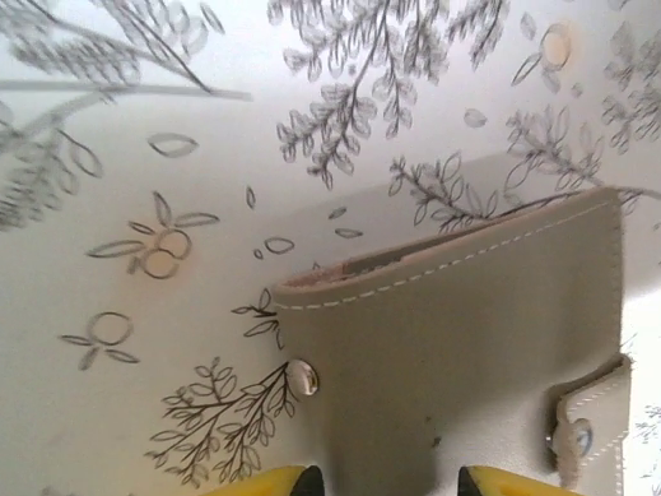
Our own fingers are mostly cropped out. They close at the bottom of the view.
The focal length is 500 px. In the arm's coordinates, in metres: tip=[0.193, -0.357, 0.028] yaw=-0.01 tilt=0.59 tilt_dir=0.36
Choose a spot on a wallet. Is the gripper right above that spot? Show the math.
Wallet: pixel (447, 351)
Where the gripper would land: (387, 488)
Gap right in the image: about 0.012 m
Gap up in the image: about 0.026 m
Image right, in the arm's axes = (cos(yaw), sin(yaw)) = (cos(-0.01), sin(-0.01)) = (1.000, -0.010)
Image up, in the arm's axes = (-sin(yaw), cos(yaw)) = (0.010, 1.000)
Move = gap right * image right + gap up * image up = 0.012 * (1.000, -0.010) + 0.026 * (0.010, 1.000) = (0.012, 0.026) m
New position = tip + move = (0.193, -0.357) + (0.012, 0.026) = (0.205, -0.331) m
Distance to move = sqrt(0.012^2 + 0.026^2) = 0.029 m
Lined up (within 0.02 m)? 0.029 >= 0.02, so no
